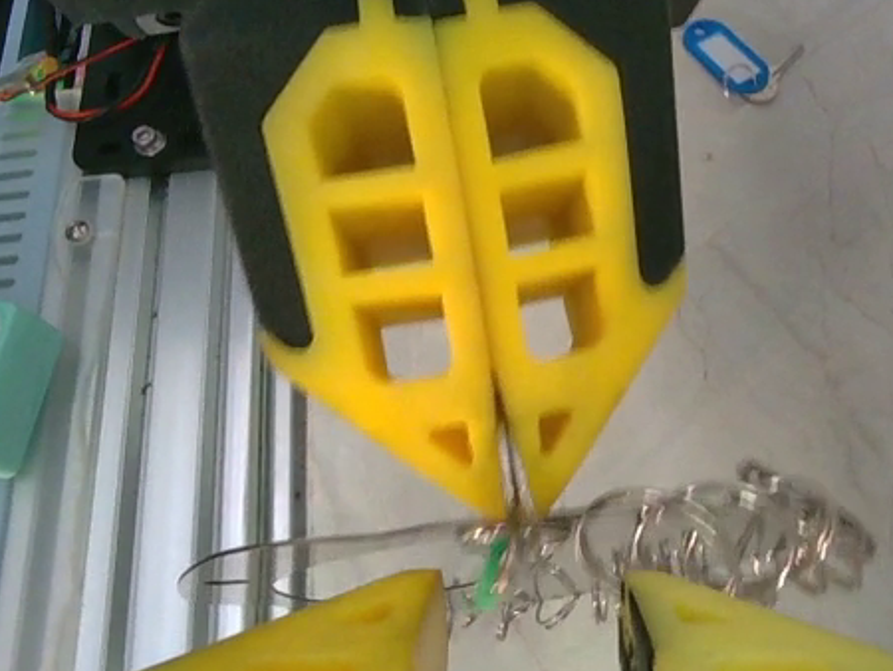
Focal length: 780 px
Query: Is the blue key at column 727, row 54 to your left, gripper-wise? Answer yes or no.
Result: No.
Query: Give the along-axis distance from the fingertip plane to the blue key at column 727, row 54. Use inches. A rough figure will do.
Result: Around 12 in.
